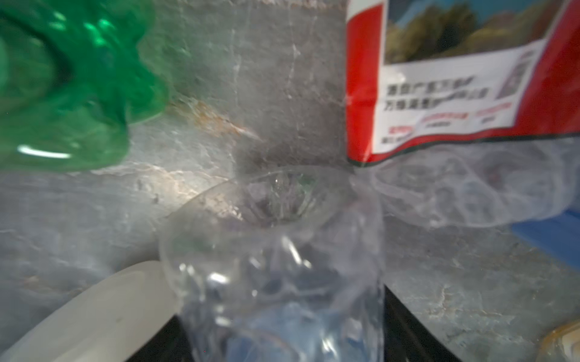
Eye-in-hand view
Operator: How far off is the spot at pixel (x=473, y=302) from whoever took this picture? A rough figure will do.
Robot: ~11cm
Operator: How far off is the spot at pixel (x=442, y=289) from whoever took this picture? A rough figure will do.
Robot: ~11cm
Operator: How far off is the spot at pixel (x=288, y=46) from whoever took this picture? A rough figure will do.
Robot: ~8cm
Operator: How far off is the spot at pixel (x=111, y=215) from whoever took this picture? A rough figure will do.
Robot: ~10cm
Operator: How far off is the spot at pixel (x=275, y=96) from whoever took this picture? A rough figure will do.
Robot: ~9cm
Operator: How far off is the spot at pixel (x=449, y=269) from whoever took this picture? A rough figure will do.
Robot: ~11cm
